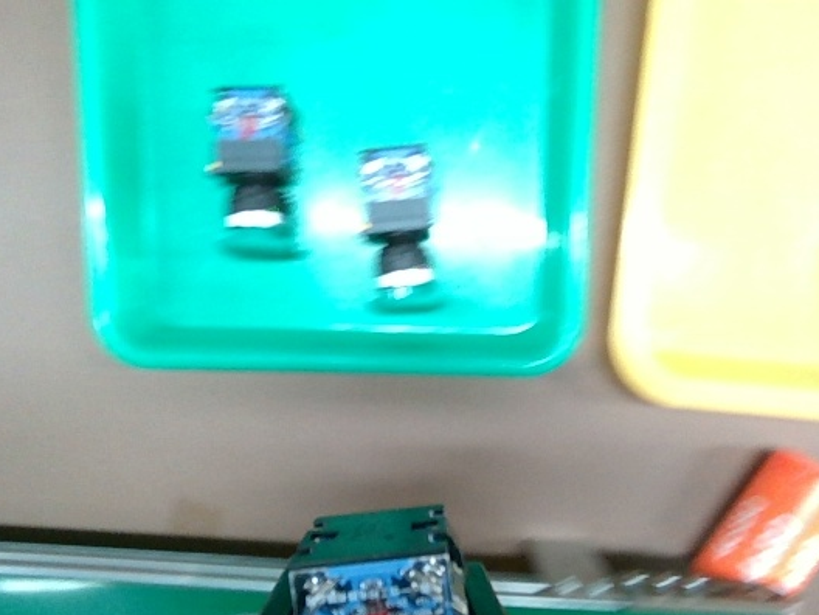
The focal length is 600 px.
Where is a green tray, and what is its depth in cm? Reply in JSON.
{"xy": [484, 81], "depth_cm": 30.6}
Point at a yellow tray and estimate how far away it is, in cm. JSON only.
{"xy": [777, 166], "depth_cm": 30.5}
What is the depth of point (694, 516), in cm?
33.3
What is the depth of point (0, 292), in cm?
32.7
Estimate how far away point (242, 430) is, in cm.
33.4
